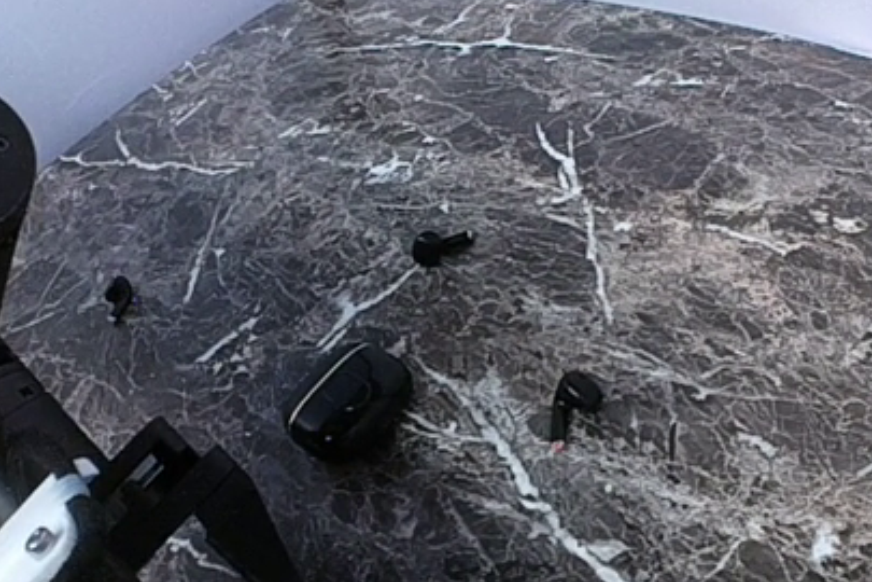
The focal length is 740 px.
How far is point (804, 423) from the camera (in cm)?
25.9
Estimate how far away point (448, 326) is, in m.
0.33
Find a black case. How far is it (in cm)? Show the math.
Pixel: (345, 406)
Opposite edges: (314, 453), (383, 349)
Size in the image = √((383 - 314)² + (453 - 349)²) = 125 px
Real size ≈ 5.1 cm
Depth = focal length × real size / size in the image = 740 × 5.1 / 125 = 30.2 cm
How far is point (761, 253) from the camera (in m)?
0.32
